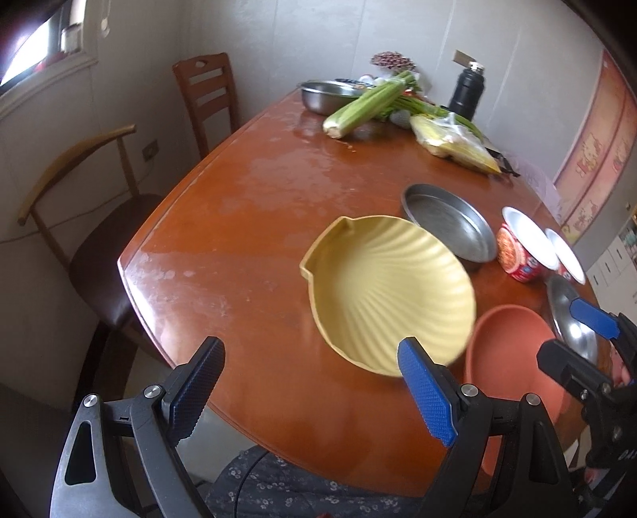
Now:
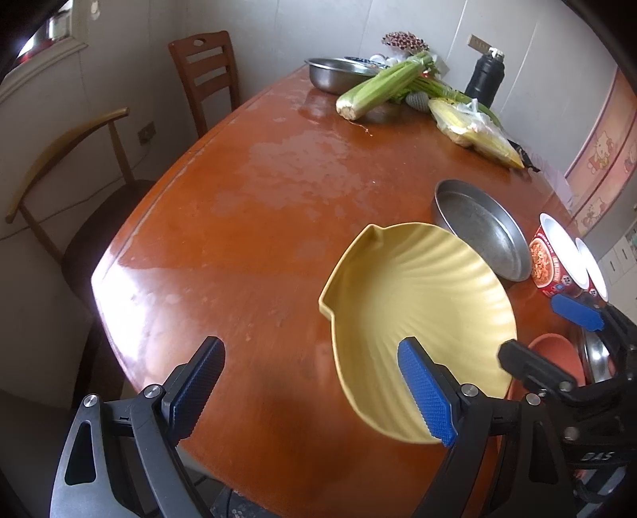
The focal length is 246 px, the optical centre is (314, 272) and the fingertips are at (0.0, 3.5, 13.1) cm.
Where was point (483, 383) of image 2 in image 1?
[443, 340]
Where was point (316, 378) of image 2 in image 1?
[301, 329]
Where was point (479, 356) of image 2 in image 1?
[439, 319]
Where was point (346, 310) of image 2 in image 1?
[324, 280]
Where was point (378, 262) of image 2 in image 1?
[351, 246]
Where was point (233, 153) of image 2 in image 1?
[235, 167]
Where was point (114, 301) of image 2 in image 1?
[140, 277]
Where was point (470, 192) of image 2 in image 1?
[439, 194]
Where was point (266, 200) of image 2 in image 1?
[262, 204]
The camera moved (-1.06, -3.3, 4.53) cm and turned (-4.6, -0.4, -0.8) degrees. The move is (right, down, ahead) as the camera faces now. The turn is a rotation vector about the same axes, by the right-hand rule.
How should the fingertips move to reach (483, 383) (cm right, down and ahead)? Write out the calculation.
Match in image 1: (443, 340)
Lens distortion: too large to triangulate
Depth ≈ 12.2 cm
Right of the camera ≈ 11.2 cm
Down from the camera ≈ 7.3 cm
From the fingertips = (right, down, depth) - fingertips = (11.2, 7.3, 12.2) - (0.0, 3.5, 13.1) = (11.2, 3.8, -0.9) cm
If I closed now, would that point be between the fingertips? no
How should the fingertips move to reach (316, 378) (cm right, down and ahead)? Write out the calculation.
Match in image 1: (301, 329)
Lens distortion: too large to triangulate
Depth ≈ 13.1 cm
Right of the camera ≈ 0.1 cm
Down from the camera ≈ 6.0 cm
From the fingertips = (right, down, depth) - fingertips = (0.1, 6.0, 13.1) - (0.0, 3.5, 13.1) = (0.1, 2.5, 0.0) cm
If I closed now, would that point be between the fingertips? no
